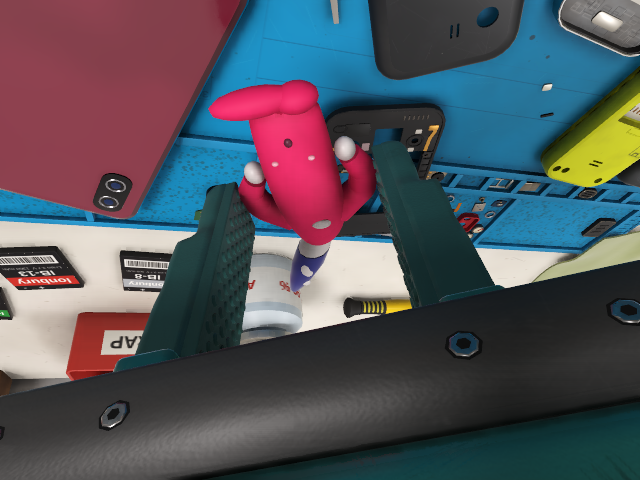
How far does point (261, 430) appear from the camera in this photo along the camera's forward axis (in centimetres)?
5.6

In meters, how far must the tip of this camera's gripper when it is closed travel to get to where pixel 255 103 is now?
0.043

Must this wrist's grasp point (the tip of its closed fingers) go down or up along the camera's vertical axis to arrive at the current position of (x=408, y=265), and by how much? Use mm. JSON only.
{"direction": "down", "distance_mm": 23}

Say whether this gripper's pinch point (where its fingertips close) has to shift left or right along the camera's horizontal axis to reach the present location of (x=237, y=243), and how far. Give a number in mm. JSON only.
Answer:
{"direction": "left", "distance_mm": 21}

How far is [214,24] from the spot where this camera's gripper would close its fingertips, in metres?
0.067

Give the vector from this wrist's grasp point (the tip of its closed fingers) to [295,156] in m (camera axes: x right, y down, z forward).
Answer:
(-0.003, -0.006, -0.027)

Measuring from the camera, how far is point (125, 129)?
0.190 m

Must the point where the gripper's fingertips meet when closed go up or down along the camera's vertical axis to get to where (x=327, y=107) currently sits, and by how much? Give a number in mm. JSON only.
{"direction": "up", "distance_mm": 43}

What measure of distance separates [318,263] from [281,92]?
7.8cm

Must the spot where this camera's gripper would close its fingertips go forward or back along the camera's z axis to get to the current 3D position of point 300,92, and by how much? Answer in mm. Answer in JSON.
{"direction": "back", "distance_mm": 38}

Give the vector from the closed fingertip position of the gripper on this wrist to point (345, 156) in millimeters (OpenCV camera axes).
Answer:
(11, -7, -21)

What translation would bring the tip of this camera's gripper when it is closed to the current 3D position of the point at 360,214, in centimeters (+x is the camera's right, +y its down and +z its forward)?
(2.8, 0.2, 11.7)

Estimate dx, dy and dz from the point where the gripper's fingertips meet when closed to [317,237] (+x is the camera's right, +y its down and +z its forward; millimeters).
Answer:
(2, 17, 4)

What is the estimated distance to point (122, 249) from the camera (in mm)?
292

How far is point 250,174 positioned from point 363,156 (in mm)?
35

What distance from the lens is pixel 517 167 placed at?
254mm

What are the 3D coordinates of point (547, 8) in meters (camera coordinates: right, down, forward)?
(0.088, -0.090, 0.173)

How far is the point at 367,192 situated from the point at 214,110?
0.176 feet

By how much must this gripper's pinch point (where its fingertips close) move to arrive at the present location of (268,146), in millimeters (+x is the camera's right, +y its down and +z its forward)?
(-11, -9, -28)

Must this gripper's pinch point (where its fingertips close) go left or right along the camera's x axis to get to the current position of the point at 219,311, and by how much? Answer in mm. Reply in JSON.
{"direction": "left", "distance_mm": 21}
